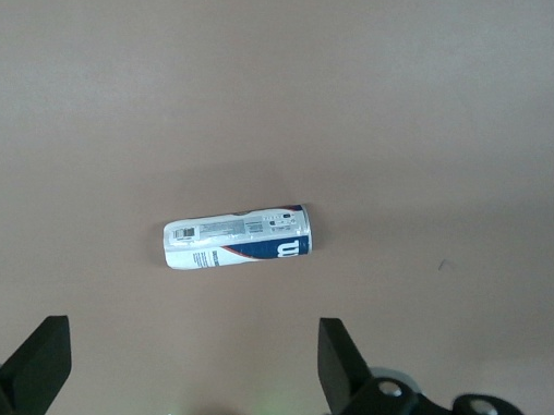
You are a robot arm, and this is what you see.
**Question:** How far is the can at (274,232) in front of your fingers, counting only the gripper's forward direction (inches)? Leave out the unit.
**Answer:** 16.7

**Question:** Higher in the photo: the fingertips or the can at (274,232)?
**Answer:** the can at (274,232)

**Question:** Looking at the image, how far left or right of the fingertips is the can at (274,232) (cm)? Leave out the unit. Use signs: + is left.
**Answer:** -8.5

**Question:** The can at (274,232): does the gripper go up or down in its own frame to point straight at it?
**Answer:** down

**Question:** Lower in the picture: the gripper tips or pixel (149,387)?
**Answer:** pixel (149,387)

